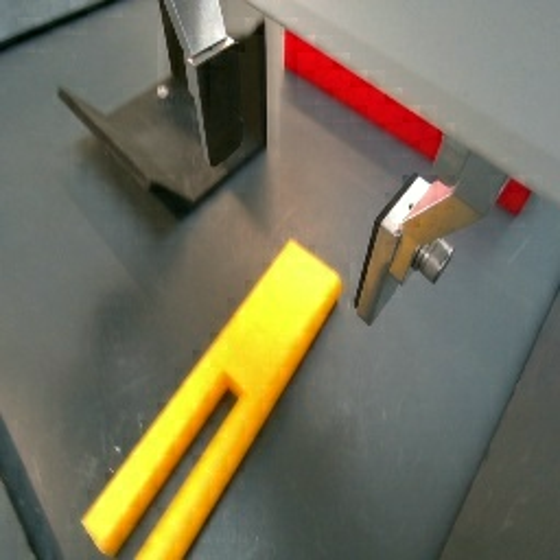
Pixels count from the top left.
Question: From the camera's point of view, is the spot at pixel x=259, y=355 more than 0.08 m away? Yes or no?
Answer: yes

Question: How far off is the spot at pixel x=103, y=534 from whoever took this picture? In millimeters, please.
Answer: Close to 139 mm.

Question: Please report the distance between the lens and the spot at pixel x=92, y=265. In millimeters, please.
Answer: Depth: 224 mm.

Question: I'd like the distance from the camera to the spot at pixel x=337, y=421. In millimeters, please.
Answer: Depth: 175 mm.

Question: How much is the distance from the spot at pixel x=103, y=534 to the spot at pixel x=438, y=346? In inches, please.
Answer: About 7.1 in, straight-line.

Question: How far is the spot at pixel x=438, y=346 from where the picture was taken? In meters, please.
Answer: 0.195 m, roughly.

